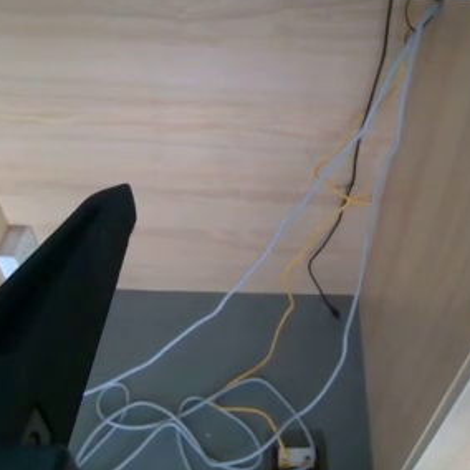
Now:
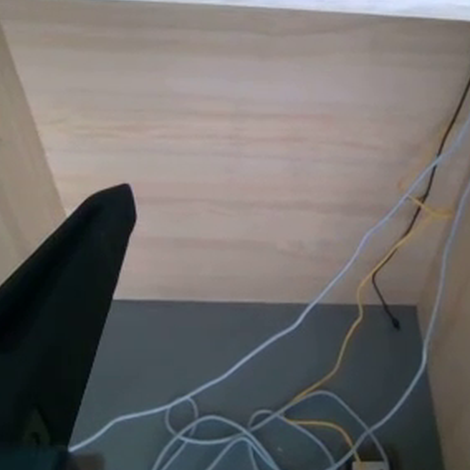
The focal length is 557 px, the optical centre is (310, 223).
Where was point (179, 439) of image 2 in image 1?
[108, 424]
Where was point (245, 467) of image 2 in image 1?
[172, 452]
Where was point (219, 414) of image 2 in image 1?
[149, 400]
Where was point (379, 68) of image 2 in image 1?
[290, 54]
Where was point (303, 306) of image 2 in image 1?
[243, 295]
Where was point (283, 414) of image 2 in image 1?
[214, 401]
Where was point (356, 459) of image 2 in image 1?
[280, 445]
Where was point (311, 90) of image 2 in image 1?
[225, 75]
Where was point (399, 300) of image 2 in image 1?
[337, 289]
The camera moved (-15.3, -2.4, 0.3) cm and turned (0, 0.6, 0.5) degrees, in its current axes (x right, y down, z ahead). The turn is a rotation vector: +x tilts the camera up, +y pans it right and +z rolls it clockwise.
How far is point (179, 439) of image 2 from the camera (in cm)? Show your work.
Match in image 1: (108, 424)
Lens distortion: small
Corrected for the turn = (108, 424) rotated by (0, -0.6, -0.5) degrees = (103, 427)
Disparity in x = 103 - 179 = -76 px
Pixels from centre = 103 - 310 = -207 px
Depth = (focal length * move right - pixels from centre * move ahead) / disparity = (557 * (-15.3) - (-207) * 0.3) / (-76) = (-8522.1 - (-62.1)) / (-76) = -8460 / (-76) = 111.3 cm
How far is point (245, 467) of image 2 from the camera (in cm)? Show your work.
Match in image 1: (172, 452)
Lens distortion: small
Corrected for the turn = (172, 452) rotated by (0, -0.6, -0.5) degrees = (168, 454)
Disparity in x = 168 - 245 = -77 px
Pixels from centre = 168 - 310 = -142 px
Depth = (focal length * move right - pixels from centre * move ahead) / disparity = (557 * (-15.3) - (-142) * 0.3) / (-77) = (-8522.1 - (-42.6)) / (-77) = -8479.5 / (-77) = 110.1 cm
